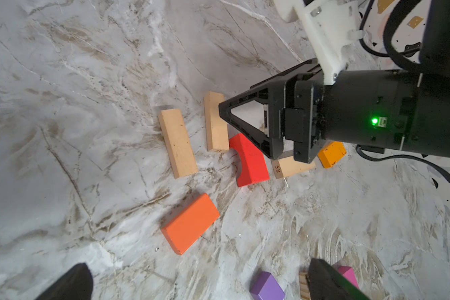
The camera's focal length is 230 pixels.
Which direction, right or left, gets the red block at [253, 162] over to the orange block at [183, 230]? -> Left.
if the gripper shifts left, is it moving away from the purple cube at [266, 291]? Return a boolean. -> True
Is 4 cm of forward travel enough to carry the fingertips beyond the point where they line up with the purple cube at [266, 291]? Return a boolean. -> False
